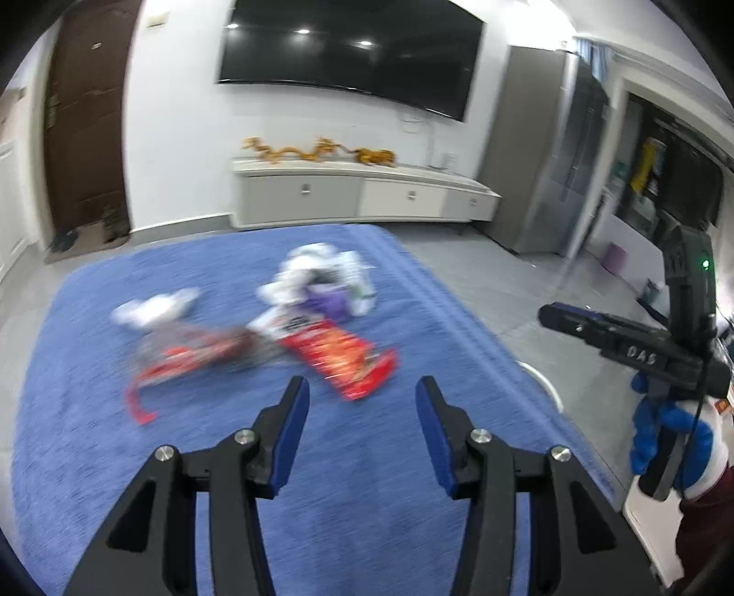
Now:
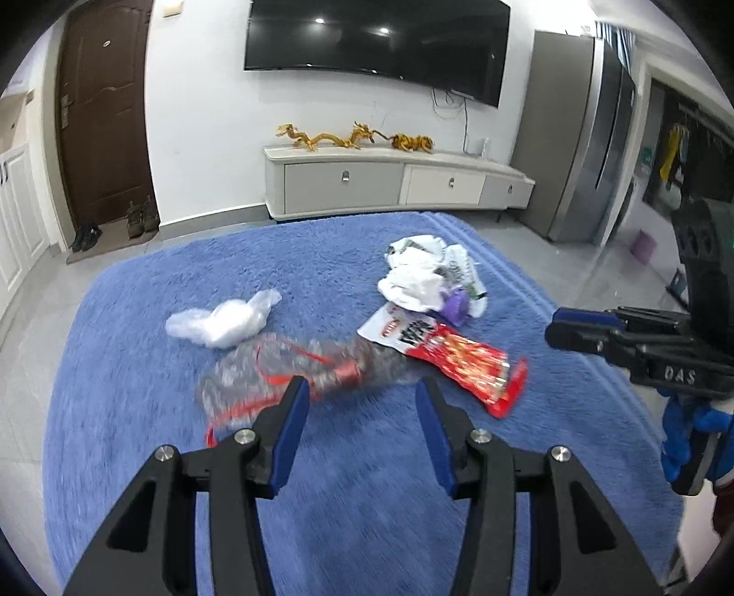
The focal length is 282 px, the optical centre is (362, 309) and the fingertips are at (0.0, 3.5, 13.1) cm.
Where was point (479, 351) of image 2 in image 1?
[349, 343]
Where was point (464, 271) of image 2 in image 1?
[351, 273]
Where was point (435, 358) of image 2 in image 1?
[304, 347]
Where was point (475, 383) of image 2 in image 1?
[337, 370]
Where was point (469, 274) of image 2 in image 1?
[356, 276]
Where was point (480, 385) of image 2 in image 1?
[341, 372]
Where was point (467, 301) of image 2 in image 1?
[347, 300]
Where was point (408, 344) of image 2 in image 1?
[283, 335]
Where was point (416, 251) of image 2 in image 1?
[310, 256]
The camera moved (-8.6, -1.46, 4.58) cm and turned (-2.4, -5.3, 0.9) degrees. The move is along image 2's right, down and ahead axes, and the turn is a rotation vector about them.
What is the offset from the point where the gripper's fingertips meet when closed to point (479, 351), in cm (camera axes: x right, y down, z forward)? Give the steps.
Match in image 1: (349, 343)
Lens distortion: too large to triangulate
Depth ≈ 22.2 cm
Right of the camera ≈ 9.8 cm
Down from the camera ≈ 3.6 cm
From the fingertips = (right, down, depth) - fingertips = (9.8, 3.6, 22.2) - (0.0, 3.5, 13.1) = (9.8, 0.1, 9.1) cm
Is that point where the fingertips would close? no
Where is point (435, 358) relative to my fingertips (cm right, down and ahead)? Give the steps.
Match in image 1: (304, 347)
Lens distortion: small
With the camera's turn undone = (304, 347) rotated by (2.4, 5.3, -0.9) degrees = (331, 335)
Parallax in x = 331 - 435 = -104 px
Pixels from centre = 331 - 362 = -31 px
Depth = (focal length · move right - pixels from centre · move ahead) / parallax = (282 · (-8.6) - (-31) · 4.58) / (-104) = (-2425.2 - (-141.98)) / (-104) = -2283.22 / (-104) = 22.0 cm
Right of the camera ≈ 5.8 cm
Down from the camera ≈ 4.0 cm
From the fingertips = (right, down, depth) - fingertips = (5.8, 4.0, 22.0) - (0.0, 3.5, 13.1) = (5.8, 0.5, 8.9) cm
Is that point where the fingertips would close? no
